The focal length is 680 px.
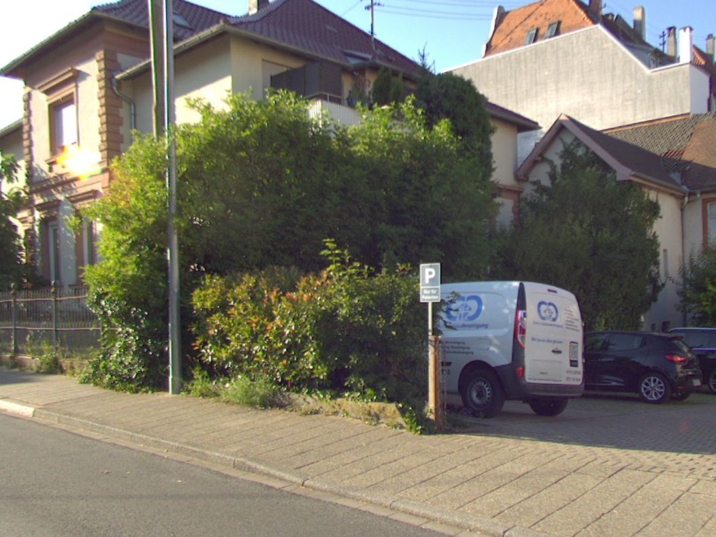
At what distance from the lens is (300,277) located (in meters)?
9.62

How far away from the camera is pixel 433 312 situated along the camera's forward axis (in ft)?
25.6

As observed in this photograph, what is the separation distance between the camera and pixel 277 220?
1113 centimetres

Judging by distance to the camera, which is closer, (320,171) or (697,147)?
(320,171)

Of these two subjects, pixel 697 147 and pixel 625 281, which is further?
pixel 697 147

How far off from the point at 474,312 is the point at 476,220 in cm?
446

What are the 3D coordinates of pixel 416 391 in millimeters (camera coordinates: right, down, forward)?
(679, 1367, 7690)

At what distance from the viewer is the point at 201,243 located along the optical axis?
10529 millimetres

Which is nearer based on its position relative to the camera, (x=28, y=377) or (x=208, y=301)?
(x=208, y=301)

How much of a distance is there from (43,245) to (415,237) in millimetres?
14591

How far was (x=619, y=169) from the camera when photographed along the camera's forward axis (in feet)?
71.9

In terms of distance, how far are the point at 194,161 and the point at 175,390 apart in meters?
3.47

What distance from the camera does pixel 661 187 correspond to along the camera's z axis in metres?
23.9

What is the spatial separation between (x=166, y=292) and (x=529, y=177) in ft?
57.2

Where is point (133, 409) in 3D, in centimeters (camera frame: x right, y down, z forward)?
(-303, 186, 932)

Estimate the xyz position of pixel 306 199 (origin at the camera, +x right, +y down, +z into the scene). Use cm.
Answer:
(-85, -114, 1166)

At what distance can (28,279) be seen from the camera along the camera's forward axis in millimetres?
21673

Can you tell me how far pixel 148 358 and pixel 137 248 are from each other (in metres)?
1.66

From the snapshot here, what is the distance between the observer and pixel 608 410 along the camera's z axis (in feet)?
37.7

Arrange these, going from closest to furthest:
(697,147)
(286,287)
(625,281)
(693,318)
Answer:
1. (286,287)
2. (625,281)
3. (693,318)
4. (697,147)

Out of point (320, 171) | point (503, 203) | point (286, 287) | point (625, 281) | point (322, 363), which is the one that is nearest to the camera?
point (322, 363)

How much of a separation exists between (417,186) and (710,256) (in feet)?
60.0

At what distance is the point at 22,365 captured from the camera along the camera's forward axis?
574 inches
